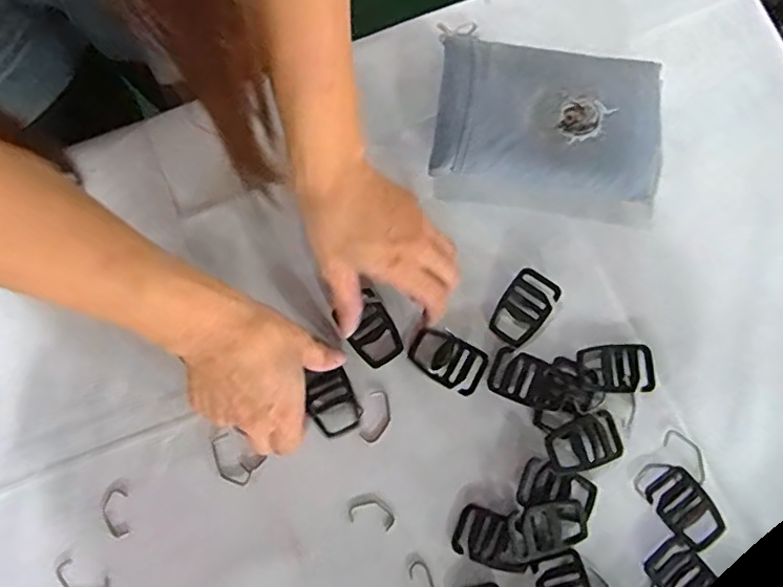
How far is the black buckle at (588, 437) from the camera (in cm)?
42.7
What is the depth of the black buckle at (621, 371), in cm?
43.3
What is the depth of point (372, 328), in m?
0.44
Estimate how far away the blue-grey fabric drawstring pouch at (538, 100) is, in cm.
45.4
